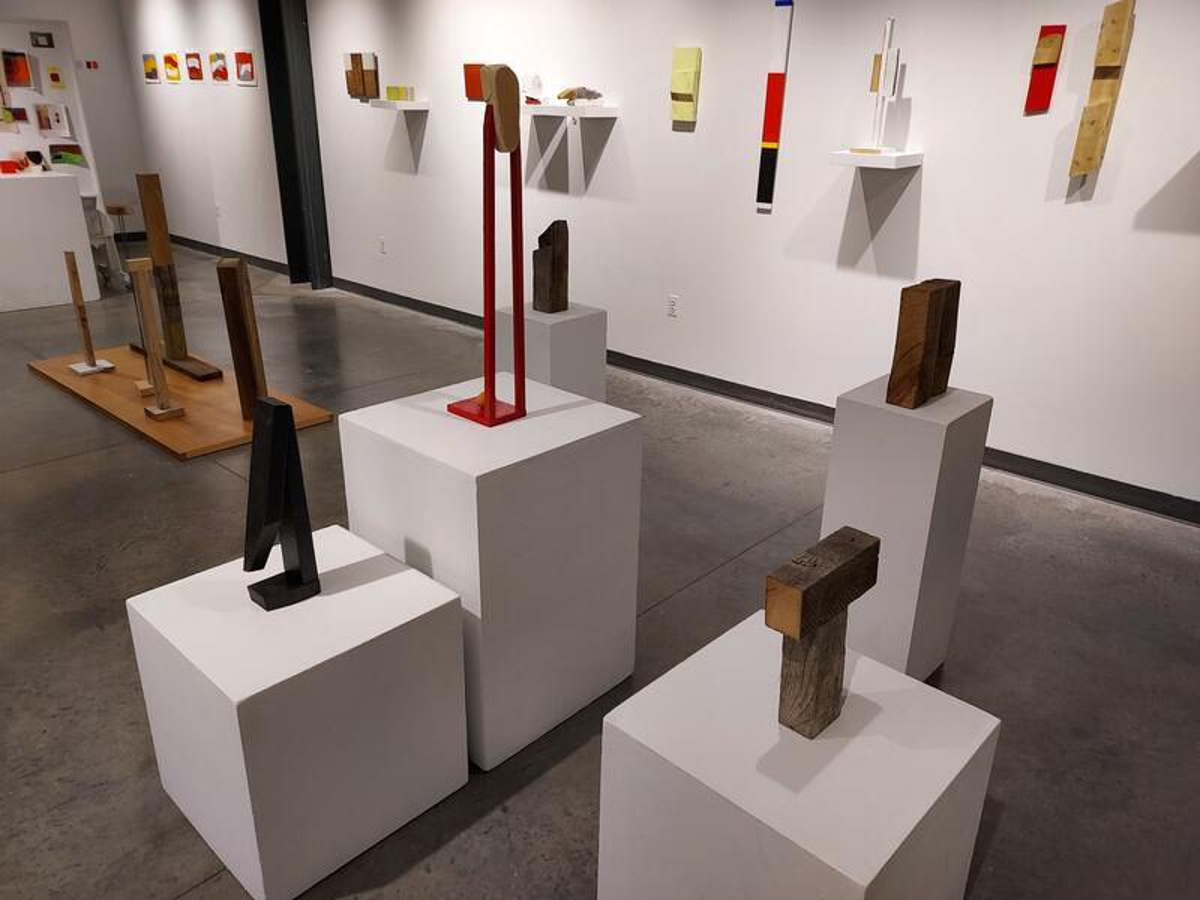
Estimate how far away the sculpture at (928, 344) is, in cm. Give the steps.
Edge pixels: (934, 278), (914, 408)
Real span ≈ 34.2 cm
Apparent span = √((934 − 914)² + (408 − 278)²) = 132 px
Focal length ≈ 830 px
Depth = focal length × real span / apparent span = 830 × 34.2 / 132 = 215.0 cm
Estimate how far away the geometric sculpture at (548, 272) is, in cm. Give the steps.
Edge pixels: (553, 220), (553, 313)
Real span ≈ 31.4 cm
Apparent span = 313 − 220 = 93 px
Depth = focal length × real span / apparent span = 830 × 31.4 / 93 = 280.2 cm
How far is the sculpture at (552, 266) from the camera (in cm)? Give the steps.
Edge pixels: (552, 221), (552, 313)
Real span ≈ 31.3 cm
Apparent span = 313 − 221 = 92 px
Depth = focal length × real span / apparent span = 830 × 31.3 / 92 = 282.4 cm
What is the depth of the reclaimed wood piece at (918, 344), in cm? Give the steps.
Edge pixels: (934, 278), (914, 409)
Real span ≈ 34.4 cm
Apparent span = √((934 − 914)² + (409 − 278)²) = 133 px
Depth = focal length × real span / apparent span = 830 × 34.4 / 133 = 214.7 cm
